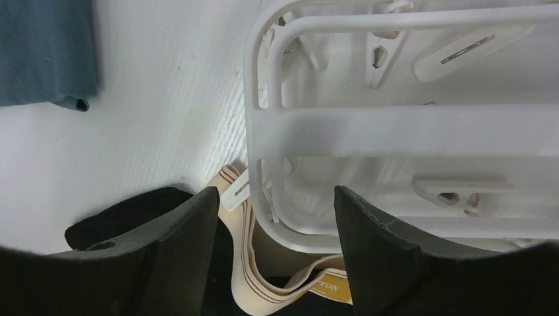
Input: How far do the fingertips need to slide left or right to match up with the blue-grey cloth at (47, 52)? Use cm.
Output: 15.2 cm left
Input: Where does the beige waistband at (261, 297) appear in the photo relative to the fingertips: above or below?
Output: Below
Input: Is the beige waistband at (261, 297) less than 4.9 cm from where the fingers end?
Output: No
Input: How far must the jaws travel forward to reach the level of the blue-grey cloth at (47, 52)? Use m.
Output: 0.093 m
